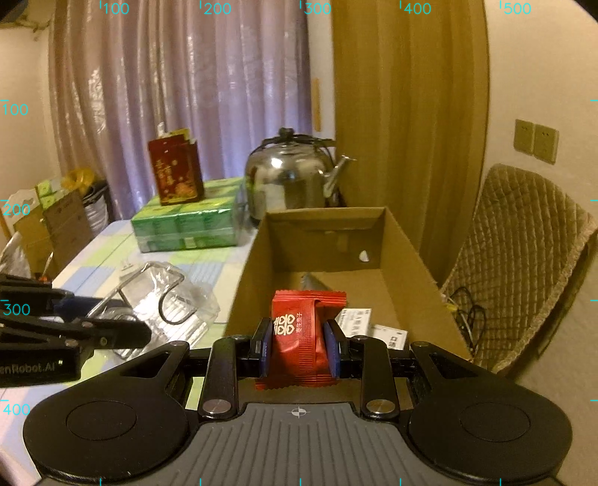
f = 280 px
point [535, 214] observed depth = 18.7 in
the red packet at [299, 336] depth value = 5.1 in
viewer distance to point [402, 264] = 15.2 in
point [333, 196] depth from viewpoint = 25.7 in
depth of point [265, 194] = 25.6 in
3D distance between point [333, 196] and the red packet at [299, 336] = 22.2 in
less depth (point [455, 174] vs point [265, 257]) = Point [265, 257]
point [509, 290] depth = 22.1 in
